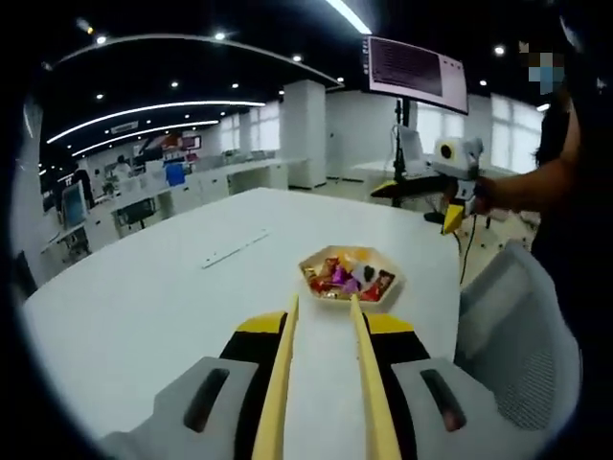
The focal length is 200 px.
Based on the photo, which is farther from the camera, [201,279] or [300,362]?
[201,279]

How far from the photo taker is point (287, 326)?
0.292ft

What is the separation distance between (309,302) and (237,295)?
0.507 ft

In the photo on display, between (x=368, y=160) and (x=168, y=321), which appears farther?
(x=368, y=160)

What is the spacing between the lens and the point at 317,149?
441.3cm

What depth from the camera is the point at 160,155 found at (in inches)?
150.70

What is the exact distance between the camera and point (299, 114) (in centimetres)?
400.6

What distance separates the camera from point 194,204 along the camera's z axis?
6.779 ft

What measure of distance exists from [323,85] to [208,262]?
4918 mm

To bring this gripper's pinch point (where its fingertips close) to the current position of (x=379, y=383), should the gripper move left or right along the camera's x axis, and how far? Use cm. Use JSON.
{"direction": "right", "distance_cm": 2.2}

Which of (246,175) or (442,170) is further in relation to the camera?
(246,175)

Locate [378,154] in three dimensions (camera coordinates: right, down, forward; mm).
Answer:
(1328, -1681, 4368)

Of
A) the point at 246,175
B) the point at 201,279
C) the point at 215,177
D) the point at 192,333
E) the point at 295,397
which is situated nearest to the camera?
the point at 295,397

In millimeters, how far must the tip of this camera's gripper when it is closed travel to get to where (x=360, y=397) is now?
191

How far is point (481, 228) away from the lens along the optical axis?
235.9 cm

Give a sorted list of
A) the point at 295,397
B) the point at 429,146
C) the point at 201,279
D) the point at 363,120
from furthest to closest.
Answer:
the point at 363,120 > the point at 429,146 > the point at 201,279 > the point at 295,397

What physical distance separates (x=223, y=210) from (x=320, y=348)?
846 mm

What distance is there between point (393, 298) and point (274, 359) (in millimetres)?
356

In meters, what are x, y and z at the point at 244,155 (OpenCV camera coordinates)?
(-1.850, -1.721, 4.422)

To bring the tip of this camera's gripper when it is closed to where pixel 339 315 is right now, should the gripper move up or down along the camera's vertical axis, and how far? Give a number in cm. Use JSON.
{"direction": "down", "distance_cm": 10.8}

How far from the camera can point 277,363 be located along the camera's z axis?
0.206 ft

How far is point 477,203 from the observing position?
9.99 inches

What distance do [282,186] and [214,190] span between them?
1.31 meters

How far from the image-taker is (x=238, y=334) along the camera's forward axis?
0.08 meters

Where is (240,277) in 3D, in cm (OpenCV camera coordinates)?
(-19.0, 11.8, 44.2)

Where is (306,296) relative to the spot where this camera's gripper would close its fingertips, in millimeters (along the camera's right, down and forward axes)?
(-28, 88, 263)

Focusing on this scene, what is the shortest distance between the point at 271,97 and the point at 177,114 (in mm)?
3120
